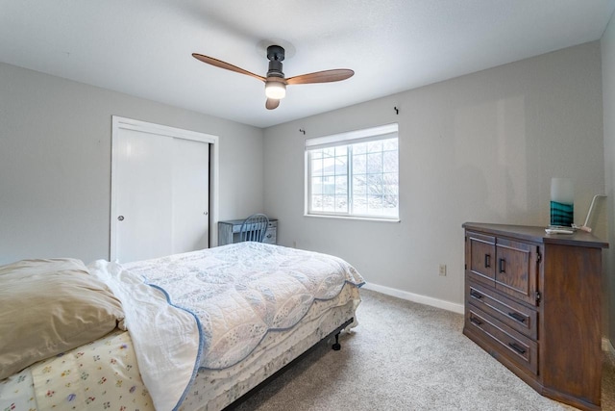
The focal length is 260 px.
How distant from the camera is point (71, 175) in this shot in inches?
104

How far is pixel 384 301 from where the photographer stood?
291 cm

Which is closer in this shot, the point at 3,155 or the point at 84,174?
the point at 3,155

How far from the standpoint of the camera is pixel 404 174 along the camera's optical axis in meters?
2.97

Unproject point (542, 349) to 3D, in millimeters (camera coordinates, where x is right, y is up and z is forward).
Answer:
(1424, -874, 1552)

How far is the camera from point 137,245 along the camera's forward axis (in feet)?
10.3

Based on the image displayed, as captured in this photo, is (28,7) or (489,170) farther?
(489,170)

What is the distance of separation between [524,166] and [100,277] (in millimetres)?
3331

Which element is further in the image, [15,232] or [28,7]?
[15,232]

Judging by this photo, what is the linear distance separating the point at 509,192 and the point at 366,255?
5.41 ft

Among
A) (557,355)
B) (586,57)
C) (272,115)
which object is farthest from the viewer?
(272,115)

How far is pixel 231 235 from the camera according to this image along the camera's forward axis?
3.65 m

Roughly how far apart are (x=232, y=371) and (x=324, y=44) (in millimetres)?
2260

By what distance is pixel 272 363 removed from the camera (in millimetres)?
1456

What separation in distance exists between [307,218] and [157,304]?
2807 millimetres

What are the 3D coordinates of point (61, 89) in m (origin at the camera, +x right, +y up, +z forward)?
(-2.47, 1.15, 2.56)

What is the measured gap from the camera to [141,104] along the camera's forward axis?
3.11 metres

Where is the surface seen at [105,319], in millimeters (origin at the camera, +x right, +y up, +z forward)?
(-792, -444, 1003)

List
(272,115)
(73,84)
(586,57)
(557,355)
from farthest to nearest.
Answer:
1. (272,115)
2. (73,84)
3. (586,57)
4. (557,355)

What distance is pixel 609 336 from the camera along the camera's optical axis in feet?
6.29

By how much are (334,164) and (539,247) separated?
99.7 inches

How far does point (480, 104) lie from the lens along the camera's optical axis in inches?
97.1

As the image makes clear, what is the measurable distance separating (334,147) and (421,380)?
9.37 feet
